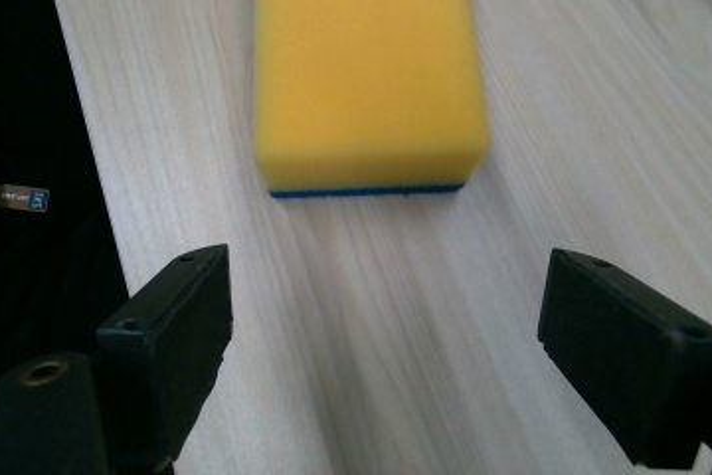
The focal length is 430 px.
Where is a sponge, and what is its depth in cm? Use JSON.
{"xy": [366, 92], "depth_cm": 12.6}
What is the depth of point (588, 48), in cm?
17.0
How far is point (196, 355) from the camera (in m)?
0.07
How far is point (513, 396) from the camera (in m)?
0.14
